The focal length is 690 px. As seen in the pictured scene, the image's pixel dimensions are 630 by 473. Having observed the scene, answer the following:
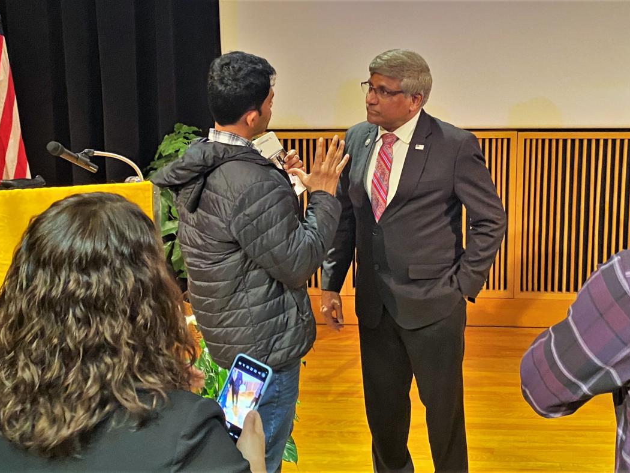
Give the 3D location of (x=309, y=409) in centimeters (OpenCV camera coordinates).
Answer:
(-3, 78, 310)

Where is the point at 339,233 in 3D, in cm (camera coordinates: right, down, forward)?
(9, -1, 243)

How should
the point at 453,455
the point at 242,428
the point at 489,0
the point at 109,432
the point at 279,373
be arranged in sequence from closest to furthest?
the point at 109,432 → the point at 242,428 → the point at 279,373 → the point at 453,455 → the point at 489,0

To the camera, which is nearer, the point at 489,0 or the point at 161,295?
the point at 161,295

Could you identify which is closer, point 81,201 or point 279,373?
point 81,201

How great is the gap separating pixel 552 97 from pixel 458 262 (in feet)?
6.64

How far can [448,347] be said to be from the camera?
2.23 meters

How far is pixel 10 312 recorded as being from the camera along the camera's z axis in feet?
3.17

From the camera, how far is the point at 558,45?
3.79 m

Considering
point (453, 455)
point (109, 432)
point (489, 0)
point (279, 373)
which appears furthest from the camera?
point (489, 0)

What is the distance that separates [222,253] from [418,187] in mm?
697

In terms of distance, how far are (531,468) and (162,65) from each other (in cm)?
293

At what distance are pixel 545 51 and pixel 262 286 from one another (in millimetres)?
2680

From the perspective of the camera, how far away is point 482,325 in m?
4.16

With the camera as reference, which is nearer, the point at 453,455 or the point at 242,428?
the point at 242,428

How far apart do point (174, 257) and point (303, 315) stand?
1.94 metres

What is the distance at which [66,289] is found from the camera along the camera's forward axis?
94cm

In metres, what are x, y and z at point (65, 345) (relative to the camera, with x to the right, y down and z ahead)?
(-0.34, 0.15, 0.93)

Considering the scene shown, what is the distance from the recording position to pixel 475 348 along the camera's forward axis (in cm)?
381

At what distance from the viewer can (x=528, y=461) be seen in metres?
2.58

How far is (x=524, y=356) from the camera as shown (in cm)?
119

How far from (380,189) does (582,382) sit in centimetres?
128

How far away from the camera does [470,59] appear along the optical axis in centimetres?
386
